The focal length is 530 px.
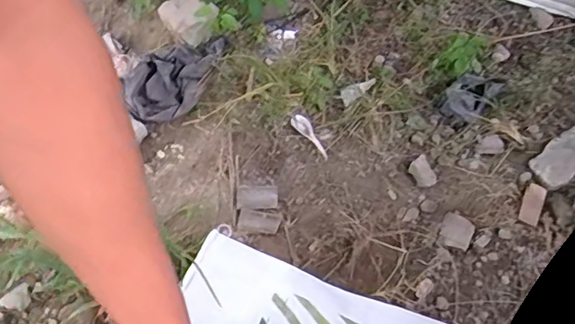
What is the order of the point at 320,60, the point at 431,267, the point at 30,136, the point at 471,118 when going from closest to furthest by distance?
the point at 30,136 → the point at 431,267 → the point at 471,118 → the point at 320,60

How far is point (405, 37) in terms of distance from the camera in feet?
3.756

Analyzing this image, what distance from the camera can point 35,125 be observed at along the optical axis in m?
0.248

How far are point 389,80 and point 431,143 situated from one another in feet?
0.549

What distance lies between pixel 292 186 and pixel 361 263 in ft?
0.648

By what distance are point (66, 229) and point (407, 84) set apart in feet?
3.000

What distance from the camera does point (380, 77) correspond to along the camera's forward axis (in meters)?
1.115

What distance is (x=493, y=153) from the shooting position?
101.5 cm

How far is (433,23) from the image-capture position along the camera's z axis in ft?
3.782

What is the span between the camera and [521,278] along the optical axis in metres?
0.881

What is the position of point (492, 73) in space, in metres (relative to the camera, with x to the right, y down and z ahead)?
(0.421, -0.181, 1.077)

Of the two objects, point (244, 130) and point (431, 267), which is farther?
point (244, 130)

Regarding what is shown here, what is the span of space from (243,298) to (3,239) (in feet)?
1.409

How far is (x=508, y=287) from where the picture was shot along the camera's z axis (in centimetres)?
86.5

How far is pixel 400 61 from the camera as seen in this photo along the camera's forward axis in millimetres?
1132

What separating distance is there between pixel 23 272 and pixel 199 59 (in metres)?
0.510

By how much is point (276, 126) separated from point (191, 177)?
0.644 ft

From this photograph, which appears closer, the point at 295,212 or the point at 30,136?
the point at 30,136

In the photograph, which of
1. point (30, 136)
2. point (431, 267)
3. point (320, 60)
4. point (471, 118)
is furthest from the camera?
point (320, 60)

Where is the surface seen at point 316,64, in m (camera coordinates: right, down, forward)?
(0.062, -0.208, 1.120)

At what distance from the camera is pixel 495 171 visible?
100.6 centimetres

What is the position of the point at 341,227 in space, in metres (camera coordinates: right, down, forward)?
(0.095, 0.116, 0.933)

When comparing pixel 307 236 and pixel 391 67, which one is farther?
pixel 391 67
